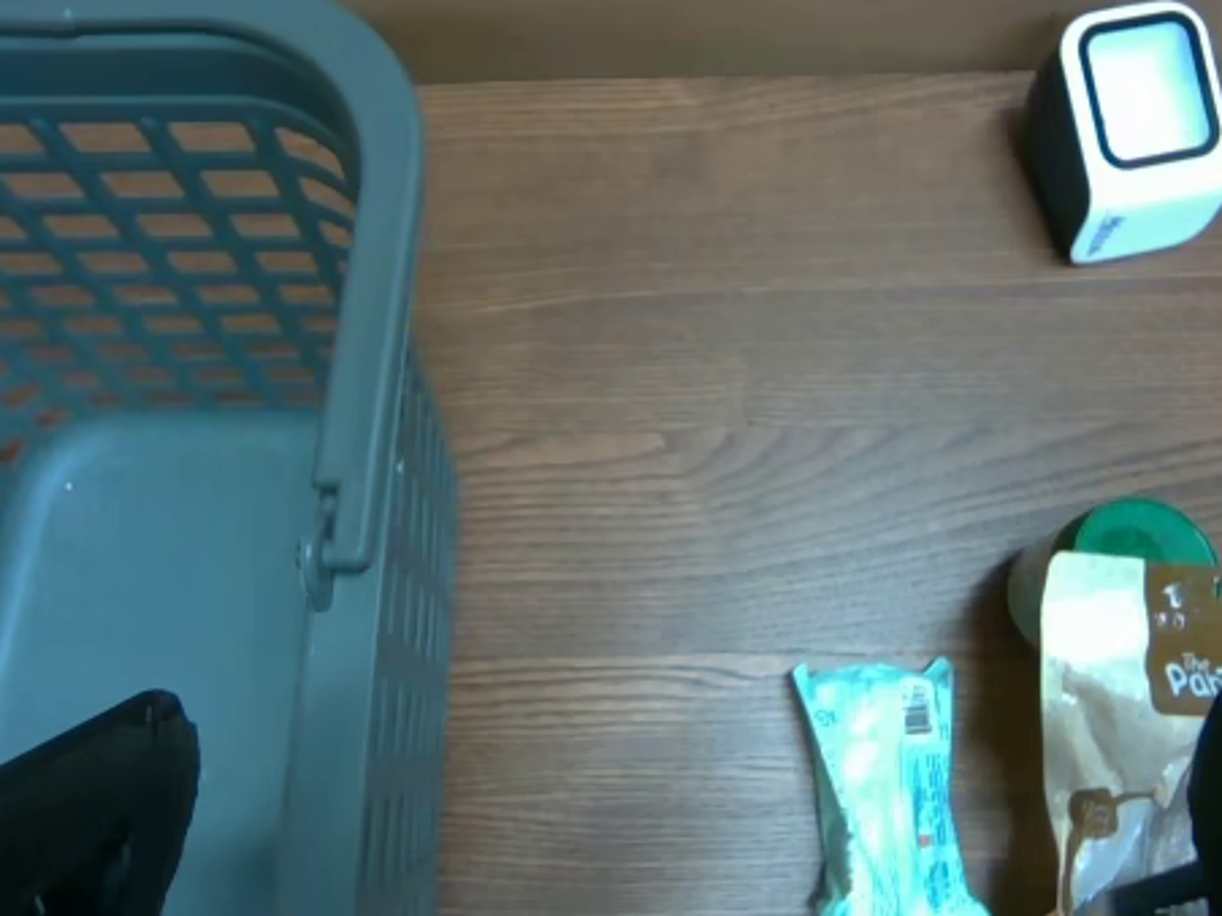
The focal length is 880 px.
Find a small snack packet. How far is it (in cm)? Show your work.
Position in the image: (873, 703)
Edges: (820, 799), (949, 784)
Size in pixels = √((949 - 820)² + (799 - 784)²) = 130 px
True size ≈ 6.1 cm
Distance from the camera = focal length × true size / size in pixels = 880 × 6.1 / 130 = 41.3 cm
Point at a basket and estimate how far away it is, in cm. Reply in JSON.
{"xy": [128, 478], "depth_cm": 45.7}
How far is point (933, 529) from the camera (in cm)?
48.0
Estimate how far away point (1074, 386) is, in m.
0.509
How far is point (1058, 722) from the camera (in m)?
0.377
